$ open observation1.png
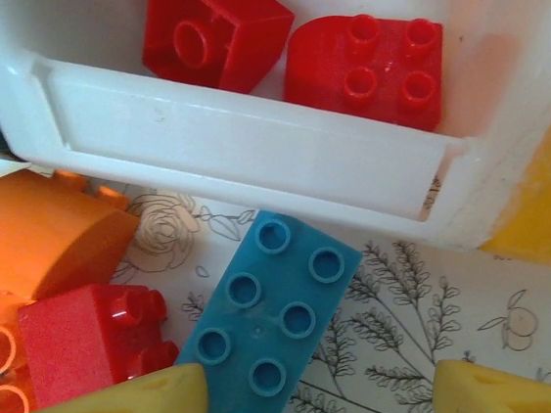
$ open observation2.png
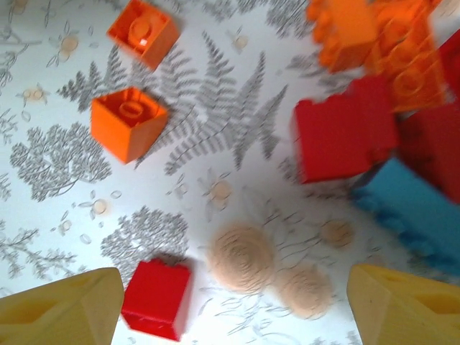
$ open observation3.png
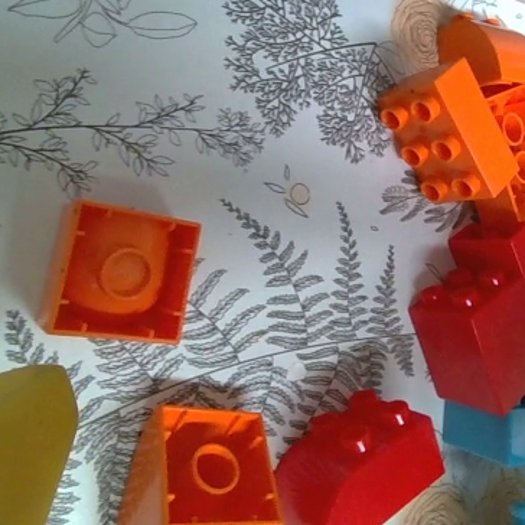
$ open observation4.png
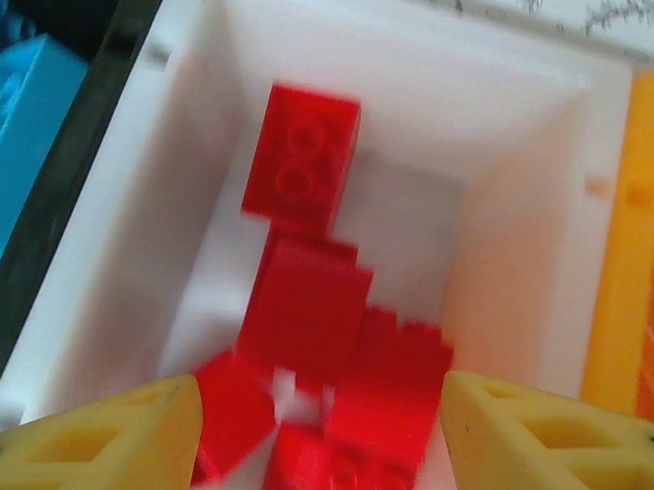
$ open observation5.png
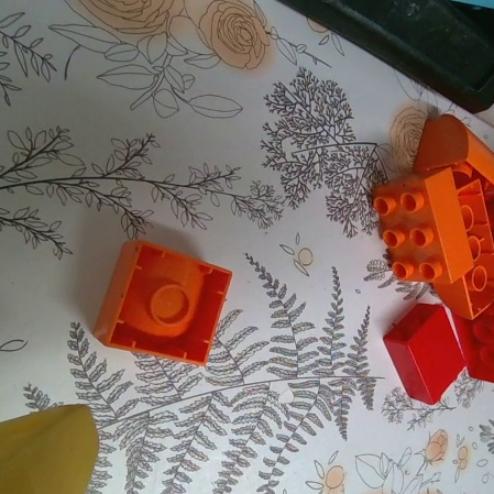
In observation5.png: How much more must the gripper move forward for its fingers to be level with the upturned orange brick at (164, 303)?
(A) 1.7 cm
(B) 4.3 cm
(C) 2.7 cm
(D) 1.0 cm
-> B
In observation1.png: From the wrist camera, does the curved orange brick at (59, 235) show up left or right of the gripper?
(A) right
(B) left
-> B
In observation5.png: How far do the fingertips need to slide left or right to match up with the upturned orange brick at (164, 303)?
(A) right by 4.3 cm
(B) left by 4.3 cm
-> B
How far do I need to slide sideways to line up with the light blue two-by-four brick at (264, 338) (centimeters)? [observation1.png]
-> Left by 1.4 cm
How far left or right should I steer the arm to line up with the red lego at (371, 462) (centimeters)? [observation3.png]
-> Right by 0.7 cm
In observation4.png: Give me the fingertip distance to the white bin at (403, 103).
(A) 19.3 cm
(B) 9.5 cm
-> B
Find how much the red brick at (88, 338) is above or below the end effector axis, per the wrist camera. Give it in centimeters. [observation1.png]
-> Up by 0.9 cm
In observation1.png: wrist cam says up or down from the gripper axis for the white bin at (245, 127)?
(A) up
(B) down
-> A
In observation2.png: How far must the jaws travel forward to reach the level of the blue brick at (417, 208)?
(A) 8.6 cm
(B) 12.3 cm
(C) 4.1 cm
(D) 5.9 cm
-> C
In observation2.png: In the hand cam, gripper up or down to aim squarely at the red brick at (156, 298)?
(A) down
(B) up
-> A
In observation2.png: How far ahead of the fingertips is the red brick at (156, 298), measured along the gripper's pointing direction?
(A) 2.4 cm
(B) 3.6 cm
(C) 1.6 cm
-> B
